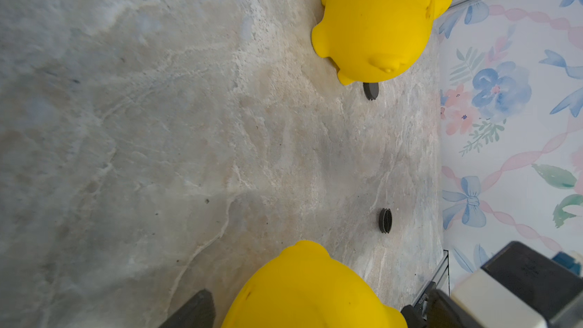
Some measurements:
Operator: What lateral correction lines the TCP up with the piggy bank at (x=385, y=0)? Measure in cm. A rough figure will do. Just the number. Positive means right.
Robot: 5
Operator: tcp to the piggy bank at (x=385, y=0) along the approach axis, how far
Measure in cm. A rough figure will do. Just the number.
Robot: 15
